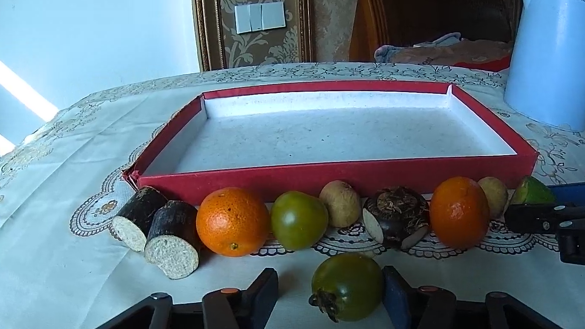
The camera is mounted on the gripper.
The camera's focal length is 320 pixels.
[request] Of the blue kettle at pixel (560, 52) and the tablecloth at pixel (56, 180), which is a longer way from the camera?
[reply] the blue kettle
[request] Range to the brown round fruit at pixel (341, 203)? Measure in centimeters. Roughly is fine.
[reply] 19 cm
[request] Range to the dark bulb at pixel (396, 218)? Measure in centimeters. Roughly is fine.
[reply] 18 cm
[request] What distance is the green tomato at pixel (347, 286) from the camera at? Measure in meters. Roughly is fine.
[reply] 0.13 m
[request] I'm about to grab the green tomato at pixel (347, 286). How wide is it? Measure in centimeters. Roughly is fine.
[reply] 3 cm
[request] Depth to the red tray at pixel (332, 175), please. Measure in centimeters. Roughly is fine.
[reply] 21 cm
